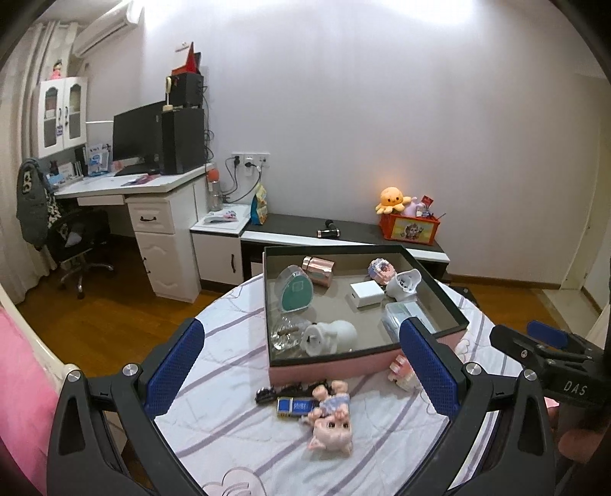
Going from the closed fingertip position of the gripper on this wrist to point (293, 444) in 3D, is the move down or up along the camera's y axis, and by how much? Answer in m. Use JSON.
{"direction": "down", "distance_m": 0.164}

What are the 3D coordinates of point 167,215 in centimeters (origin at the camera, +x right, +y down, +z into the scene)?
(-63.7, -17.1, 100.2)

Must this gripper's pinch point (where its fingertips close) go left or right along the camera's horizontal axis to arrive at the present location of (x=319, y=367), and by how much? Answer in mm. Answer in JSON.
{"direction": "right", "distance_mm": 22}

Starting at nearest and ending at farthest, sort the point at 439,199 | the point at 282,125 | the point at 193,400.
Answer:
the point at 193,400
the point at 282,125
the point at 439,199

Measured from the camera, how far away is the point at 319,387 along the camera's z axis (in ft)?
0.713

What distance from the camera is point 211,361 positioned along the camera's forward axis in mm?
265

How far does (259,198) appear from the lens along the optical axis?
1.302m

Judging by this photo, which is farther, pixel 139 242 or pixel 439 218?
pixel 439 218

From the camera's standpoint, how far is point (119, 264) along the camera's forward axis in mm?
1520

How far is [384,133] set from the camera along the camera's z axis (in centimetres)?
119.7

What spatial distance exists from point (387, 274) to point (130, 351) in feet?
4.119

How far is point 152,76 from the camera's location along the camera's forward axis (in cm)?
107.7

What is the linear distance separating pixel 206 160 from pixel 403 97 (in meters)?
1.271

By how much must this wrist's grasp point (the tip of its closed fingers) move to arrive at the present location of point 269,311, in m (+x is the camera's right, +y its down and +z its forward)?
(-0.045, 0.057, 0.219)

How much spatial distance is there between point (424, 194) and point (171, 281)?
1.658m

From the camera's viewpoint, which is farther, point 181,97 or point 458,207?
point 458,207

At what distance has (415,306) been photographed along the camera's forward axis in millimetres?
325

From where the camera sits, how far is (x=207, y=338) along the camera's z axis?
11.60 inches

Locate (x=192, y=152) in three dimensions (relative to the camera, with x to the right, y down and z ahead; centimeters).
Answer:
(-61.5, -56.5, 116.8)

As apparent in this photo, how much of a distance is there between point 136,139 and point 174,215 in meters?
0.746

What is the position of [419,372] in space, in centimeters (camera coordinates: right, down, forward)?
(5.1, 5.2, 8.2)

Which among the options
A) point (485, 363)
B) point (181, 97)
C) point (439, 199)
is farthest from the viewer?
point (439, 199)

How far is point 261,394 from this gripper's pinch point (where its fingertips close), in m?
0.161

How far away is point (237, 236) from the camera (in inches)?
46.98

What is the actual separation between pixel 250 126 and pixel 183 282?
1.000 m

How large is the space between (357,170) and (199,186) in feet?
3.088

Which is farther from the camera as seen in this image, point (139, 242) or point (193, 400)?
point (139, 242)
